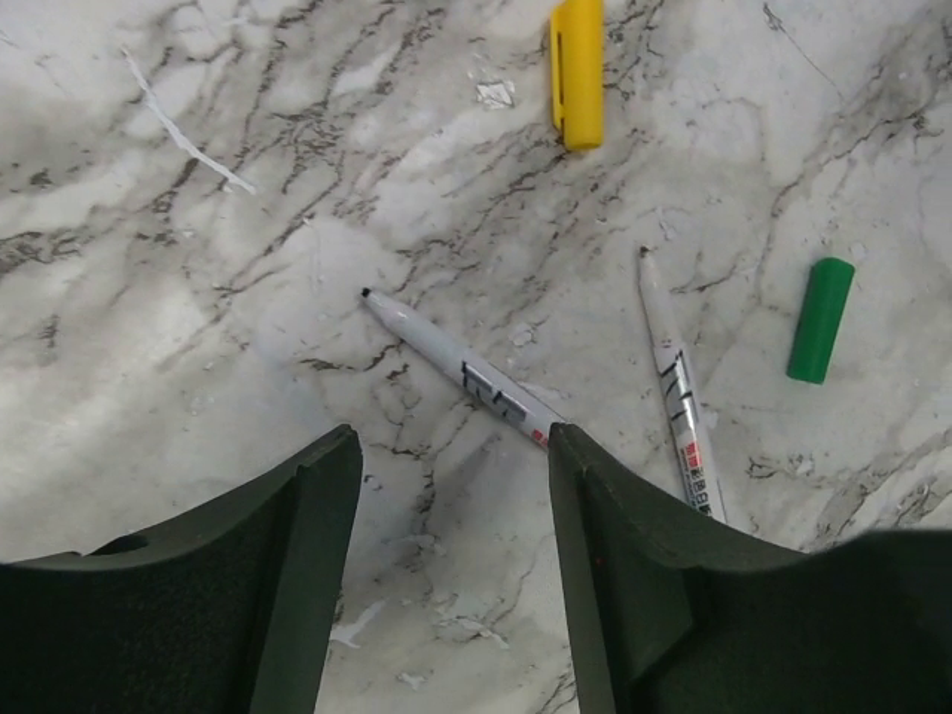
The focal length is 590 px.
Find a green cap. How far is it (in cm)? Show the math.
Position in the image: (821, 319)
Edge pixels: (804, 381), (835, 258)
Size in the image = √((835 − 804)² + (381 − 258)²) = 127 px
Real size ≈ 4.2 cm
Depth = focal length × real size / size in the image = 590 × 4.2 / 127 = 19.5 cm
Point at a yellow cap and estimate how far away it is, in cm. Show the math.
Position in the image: (577, 67)
Edge pixels: (551, 75), (603, 75)
Size in the image = 603 − 551 = 52 px
Real size ≈ 1.5 cm
Depth = focal length × real size / size in the image = 590 × 1.5 / 52 = 17.0 cm
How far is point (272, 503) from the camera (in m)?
0.091
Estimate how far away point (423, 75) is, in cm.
15.8
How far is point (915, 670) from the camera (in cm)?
3.1
